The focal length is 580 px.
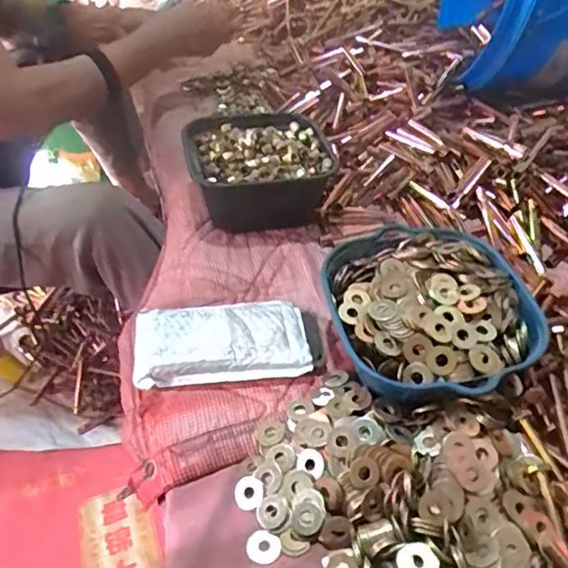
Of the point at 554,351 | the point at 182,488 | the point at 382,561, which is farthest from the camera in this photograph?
the point at 554,351

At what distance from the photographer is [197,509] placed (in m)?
0.464

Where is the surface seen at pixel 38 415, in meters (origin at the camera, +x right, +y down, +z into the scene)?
(-0.435, 0.233, 1.025)

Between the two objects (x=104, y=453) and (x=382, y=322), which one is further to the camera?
(x=104, y=453)

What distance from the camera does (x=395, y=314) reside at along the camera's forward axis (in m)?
0.509

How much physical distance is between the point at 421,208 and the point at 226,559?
47.6 cm

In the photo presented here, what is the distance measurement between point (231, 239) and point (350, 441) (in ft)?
0.974

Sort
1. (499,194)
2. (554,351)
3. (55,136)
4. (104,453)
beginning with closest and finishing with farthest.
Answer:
1. (554,351)
2. (499,194)
3. (104,453)
4. (55,136)

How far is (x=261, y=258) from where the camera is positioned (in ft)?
2.134

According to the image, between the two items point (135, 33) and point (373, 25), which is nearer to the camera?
point (135, 33)

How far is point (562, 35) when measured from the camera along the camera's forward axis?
2.379 feet

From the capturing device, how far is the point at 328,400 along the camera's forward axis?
524mm

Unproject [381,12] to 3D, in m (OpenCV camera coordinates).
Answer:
(0.171, -0.477, 1.019)

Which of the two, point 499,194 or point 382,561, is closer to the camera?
point 382,561

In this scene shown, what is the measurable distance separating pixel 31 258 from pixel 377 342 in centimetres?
53.9

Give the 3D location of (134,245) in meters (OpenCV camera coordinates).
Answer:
(-0.206, -0.054, 0.799)

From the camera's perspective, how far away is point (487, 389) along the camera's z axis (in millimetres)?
474

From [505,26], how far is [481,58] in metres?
0.051

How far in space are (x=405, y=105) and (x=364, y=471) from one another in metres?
0.553

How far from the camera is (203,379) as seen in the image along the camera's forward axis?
1.748 ft

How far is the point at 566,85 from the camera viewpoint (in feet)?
2.618

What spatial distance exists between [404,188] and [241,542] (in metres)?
0.466

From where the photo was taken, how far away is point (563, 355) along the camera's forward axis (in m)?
0.535
